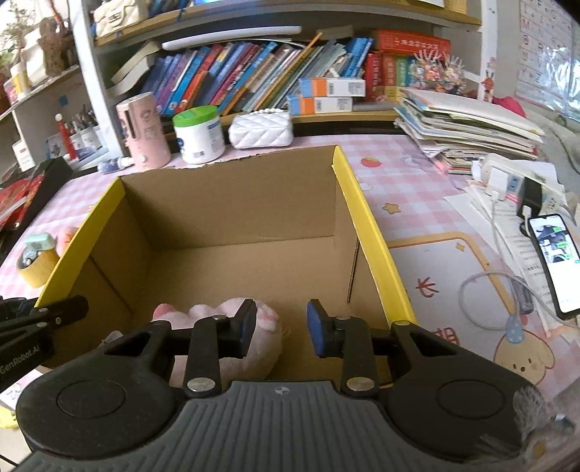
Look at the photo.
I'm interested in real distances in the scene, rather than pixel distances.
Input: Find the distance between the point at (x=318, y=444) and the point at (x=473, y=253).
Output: The point at (x=473, y=253) lies at a distance from the point at (x=318, y=444) of about 33.8 cm.
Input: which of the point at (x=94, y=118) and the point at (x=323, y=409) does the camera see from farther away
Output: Seen from the camera, of the point at (x=94, y=118) and the point at (x=323, y=409) the further one is the point at (x=94, y=118).
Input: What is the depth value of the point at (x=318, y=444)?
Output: The camera depth at the point at (x=318, y=444) is 3.9 cm.
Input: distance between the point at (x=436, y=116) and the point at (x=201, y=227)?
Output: The point at (x=436, y=116) and the point at (x=201, y=227) sit about 40.8 cm from each other.
